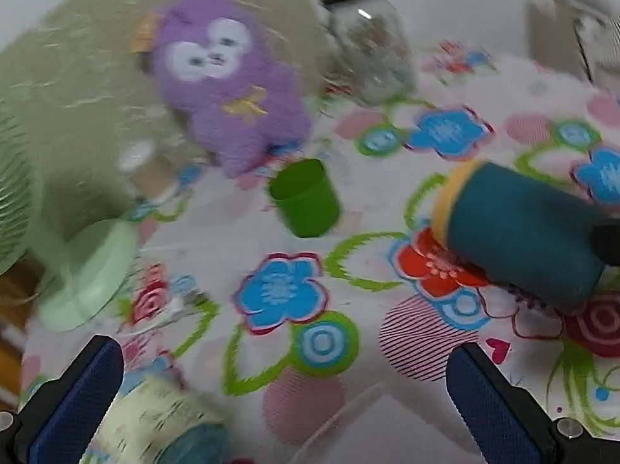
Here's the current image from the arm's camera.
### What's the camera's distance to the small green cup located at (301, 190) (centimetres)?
32.4

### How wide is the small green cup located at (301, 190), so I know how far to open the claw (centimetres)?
4.7

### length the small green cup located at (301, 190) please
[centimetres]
6.6

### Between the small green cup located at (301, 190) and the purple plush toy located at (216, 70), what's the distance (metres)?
0.173

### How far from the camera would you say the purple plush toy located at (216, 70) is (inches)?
15.3

